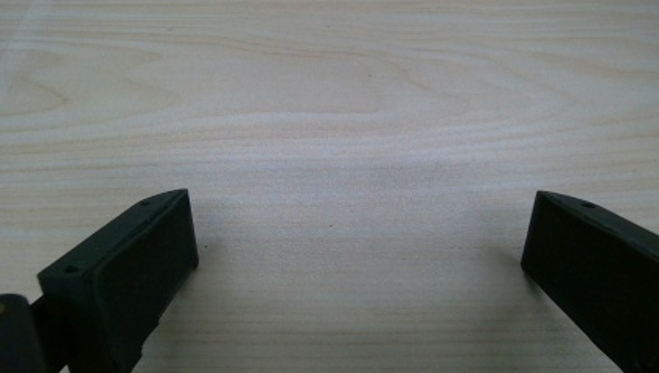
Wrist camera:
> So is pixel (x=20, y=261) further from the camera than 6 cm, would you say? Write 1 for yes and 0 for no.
1
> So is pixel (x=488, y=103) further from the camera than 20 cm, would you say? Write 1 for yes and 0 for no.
0
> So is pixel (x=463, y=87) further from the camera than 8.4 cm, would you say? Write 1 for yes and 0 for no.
1
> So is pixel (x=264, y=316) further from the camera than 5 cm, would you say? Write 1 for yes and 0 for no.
1
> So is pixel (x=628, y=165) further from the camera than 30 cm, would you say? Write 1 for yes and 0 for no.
0
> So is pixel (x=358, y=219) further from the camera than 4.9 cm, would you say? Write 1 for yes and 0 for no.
1
